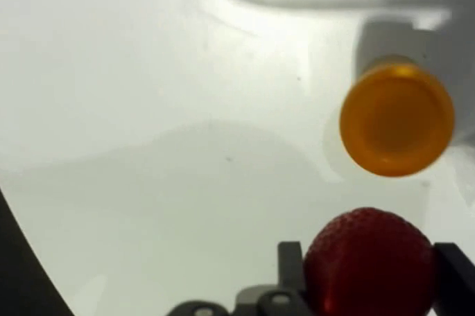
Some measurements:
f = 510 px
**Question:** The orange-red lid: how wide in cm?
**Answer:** 5.0 cm wide.

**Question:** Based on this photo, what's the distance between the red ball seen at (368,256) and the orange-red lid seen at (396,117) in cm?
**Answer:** About 10.0 cm, straight-line.

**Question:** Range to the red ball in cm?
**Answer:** The camera is 14.4 cm from the red ball.

